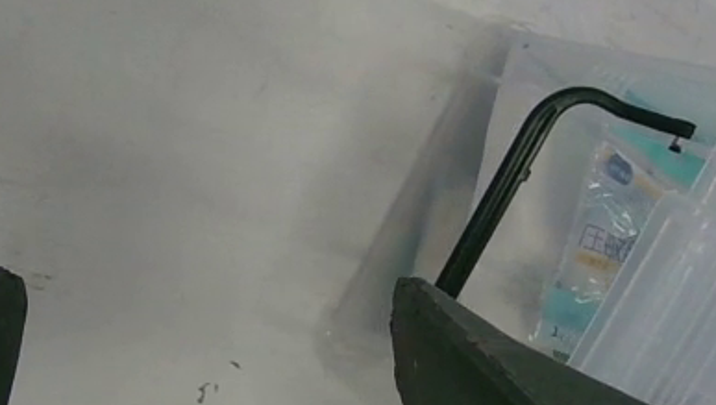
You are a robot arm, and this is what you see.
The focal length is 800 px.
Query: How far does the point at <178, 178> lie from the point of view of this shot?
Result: 0.258 m
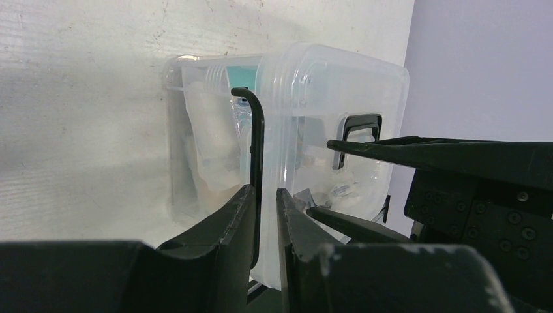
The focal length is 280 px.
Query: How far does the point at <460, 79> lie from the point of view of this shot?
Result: 0.706 m
